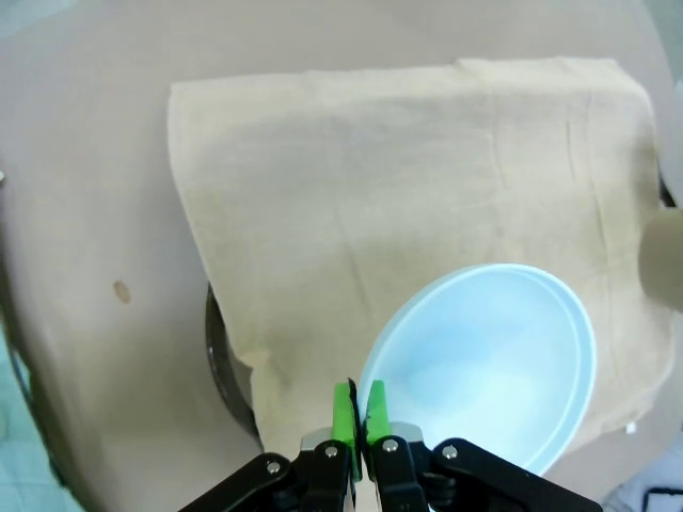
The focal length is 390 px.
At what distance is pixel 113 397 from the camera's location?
0.227 m

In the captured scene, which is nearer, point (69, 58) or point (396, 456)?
point (396, 456)

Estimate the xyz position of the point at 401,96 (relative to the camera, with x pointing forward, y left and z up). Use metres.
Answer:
(0.249, -0.046, 0.116)

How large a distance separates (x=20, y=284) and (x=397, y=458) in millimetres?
260

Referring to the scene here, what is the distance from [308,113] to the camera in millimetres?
235

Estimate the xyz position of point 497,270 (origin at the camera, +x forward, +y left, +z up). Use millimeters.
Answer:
(140, -62, -2)

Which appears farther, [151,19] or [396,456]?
[151,19]

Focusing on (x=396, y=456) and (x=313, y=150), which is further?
(x=313, y=150)

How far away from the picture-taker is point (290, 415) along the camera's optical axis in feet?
0.776

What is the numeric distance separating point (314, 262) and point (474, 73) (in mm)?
195

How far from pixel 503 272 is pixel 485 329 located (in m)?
0.026

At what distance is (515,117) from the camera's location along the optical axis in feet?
0.854

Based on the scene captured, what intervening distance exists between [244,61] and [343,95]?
7.0 cm

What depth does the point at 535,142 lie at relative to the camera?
264 mm

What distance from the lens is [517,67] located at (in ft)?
0.901

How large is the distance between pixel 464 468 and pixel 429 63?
0.271 meters

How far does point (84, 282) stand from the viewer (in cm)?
21.6

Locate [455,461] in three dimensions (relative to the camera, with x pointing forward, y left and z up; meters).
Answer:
(0.088, -0.031, -0.051)

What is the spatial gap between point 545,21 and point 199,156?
1.125ft

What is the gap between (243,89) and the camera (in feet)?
0.753

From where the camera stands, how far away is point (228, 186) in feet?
0.737
